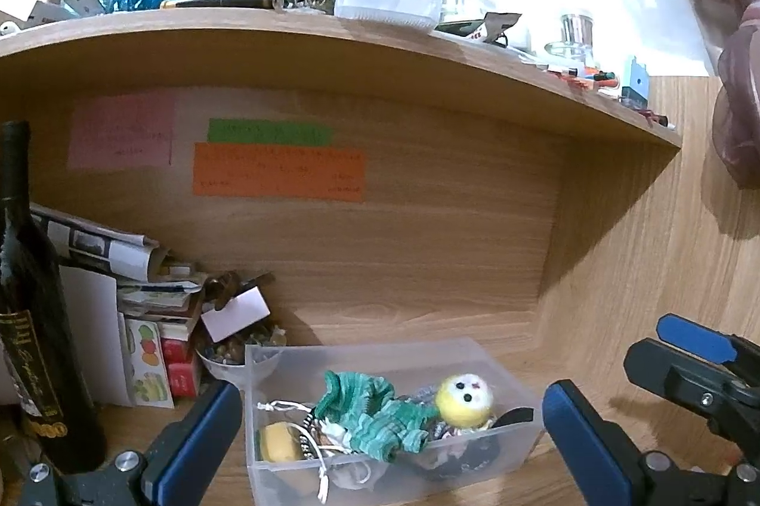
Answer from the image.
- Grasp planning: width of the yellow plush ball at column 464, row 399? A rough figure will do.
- 2 in.
